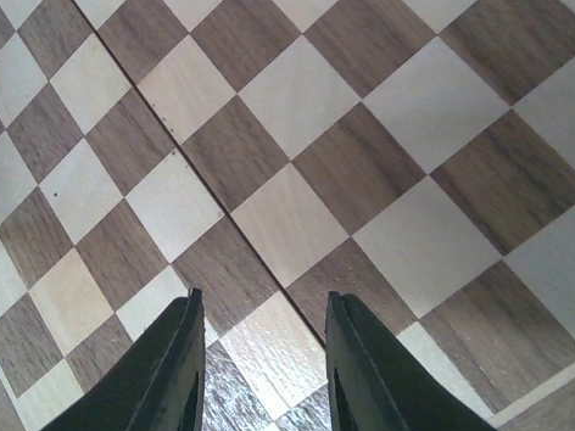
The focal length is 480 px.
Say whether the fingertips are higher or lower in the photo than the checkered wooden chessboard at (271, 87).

The fingertips are lower in the photo.

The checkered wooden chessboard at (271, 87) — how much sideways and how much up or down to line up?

Slide 2 millimeters right and 22 millimeters up.

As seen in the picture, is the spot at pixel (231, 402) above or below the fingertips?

In the picture, the spot at pixel (231, 402) is below the fingertips.

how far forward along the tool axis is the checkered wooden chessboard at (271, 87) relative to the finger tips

84 millimeters ahead.

